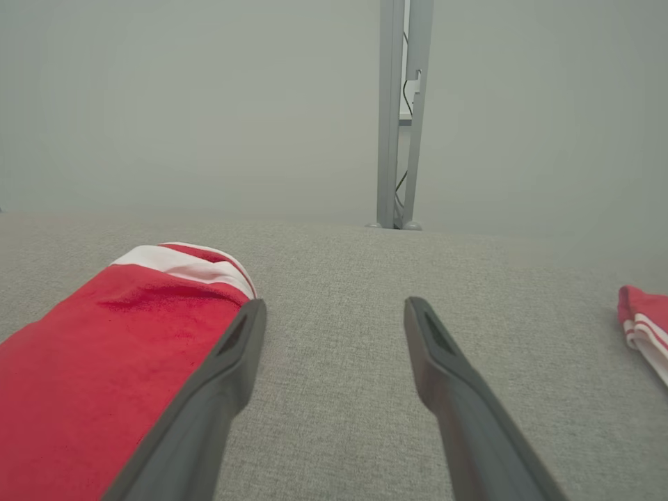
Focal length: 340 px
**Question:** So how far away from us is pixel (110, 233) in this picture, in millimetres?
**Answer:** I'd estimate 392 millimetres.

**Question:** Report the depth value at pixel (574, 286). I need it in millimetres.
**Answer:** 268 millimetres.

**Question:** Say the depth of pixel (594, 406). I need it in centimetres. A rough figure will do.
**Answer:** Around 17 centimetres.

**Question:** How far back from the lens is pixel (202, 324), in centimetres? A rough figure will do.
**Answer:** Around 18 centimetres.

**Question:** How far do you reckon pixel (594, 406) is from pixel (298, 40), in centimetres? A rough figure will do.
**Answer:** 60 centimetres

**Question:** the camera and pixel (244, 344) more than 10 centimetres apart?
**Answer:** nope

